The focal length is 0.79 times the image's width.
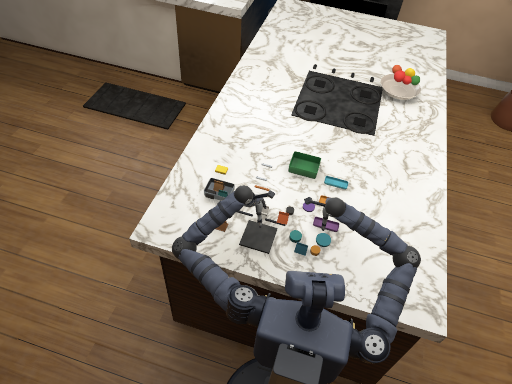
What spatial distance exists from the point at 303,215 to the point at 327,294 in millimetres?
834

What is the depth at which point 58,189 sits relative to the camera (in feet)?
10.32

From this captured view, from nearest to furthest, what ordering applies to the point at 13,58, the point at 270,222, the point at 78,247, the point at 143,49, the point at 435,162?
the point at 270,222, the point at 435,162, the point at 78,247, the point at 143,49, the point at 13,58

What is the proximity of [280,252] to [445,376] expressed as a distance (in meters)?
1.44

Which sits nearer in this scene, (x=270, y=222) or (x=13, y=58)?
(x=270, y=222)

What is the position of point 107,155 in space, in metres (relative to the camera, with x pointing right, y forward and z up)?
(-1.239, 3.411, 0.305)

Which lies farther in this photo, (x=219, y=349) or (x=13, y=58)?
(x=13, y=58)

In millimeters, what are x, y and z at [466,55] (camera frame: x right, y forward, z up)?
(2205, 4282, 1430)

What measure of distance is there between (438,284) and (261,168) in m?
0.99

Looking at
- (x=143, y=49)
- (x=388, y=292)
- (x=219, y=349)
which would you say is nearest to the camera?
(x=388, y=292)

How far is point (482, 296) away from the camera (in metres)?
2.79

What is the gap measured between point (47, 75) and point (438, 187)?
12.354 ft

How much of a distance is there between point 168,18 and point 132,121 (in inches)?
37.98

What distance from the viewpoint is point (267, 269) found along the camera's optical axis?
1756mm

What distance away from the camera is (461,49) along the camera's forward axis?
4.25 metres

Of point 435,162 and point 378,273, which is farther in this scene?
point 435,162

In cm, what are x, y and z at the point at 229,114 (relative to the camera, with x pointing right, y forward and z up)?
(-15.6, 241.0, 45.7)

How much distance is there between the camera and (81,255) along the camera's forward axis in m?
2.79

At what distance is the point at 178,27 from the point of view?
363.1cm

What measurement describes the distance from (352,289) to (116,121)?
278.5 centimetres

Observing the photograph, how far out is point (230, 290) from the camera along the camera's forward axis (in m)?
1.41

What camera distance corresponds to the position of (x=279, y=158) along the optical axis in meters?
2.20

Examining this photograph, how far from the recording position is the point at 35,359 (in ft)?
7.66
